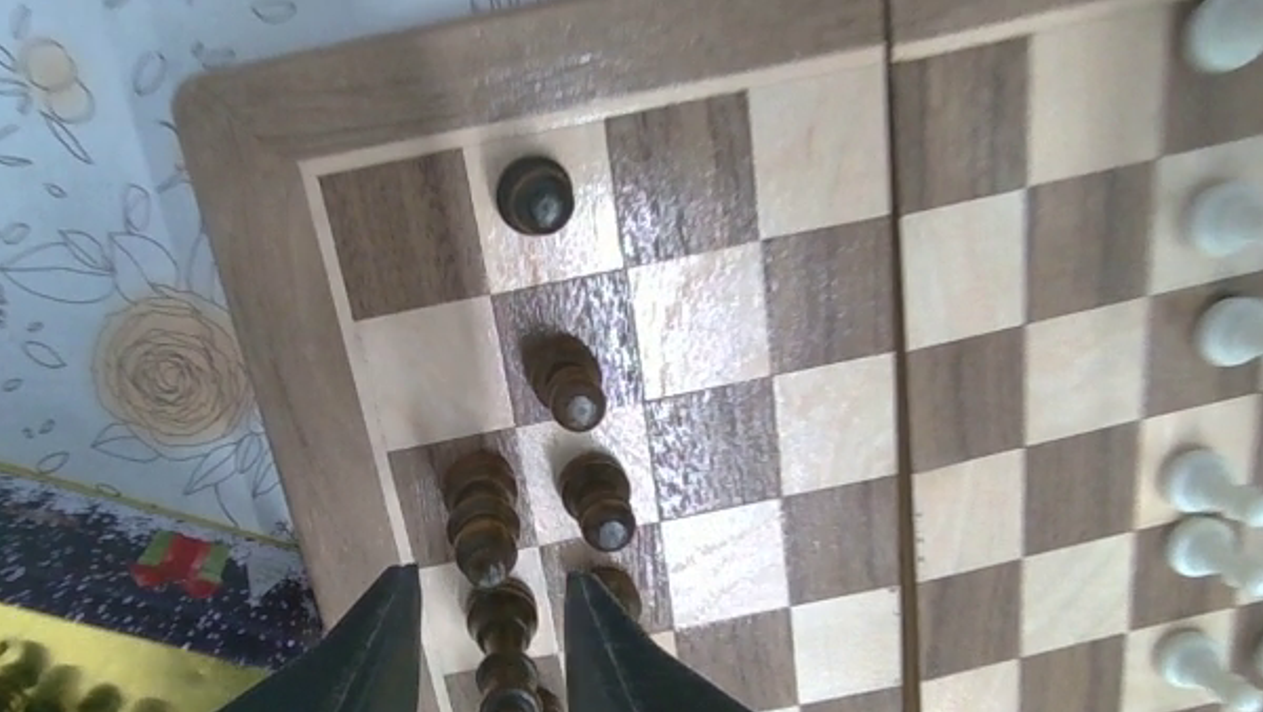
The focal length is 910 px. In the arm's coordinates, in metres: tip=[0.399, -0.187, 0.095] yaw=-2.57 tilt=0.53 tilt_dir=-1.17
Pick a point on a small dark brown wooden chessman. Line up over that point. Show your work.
Small dark brown wooden chessman: pixel (594, 483)
Spot straight below the gripper: (481, 503)
Offset right in the image ~ 0.026 m
Offset up in the image ~ -0.001 m
Image right, in the arm's axes = (cos(yaw), sin(yaw)) = (cos(-2.57), sin(-2.57)) = (-0.841, -0.541)
Image up, in the arm's axes = (-sin(yaw), cos(yaw)) = (0.541, -0.841)
Move = offset right * image right + offset up * image up = 0.026 * (-0.841, -0.541) + (-0.001) * (0.541, -0.841) = (-0.022, -0.013) m
Goal = tip + move = (0.399, -0.187) + (-0.022, -0.013) = (0.377, -0.200) m
Length of the move = sqrt((-0.022)**2 + (-0.013)**2) = 0.026 m
Already lined up (within 0.02 m)? 0.026 >= 0.02, so no
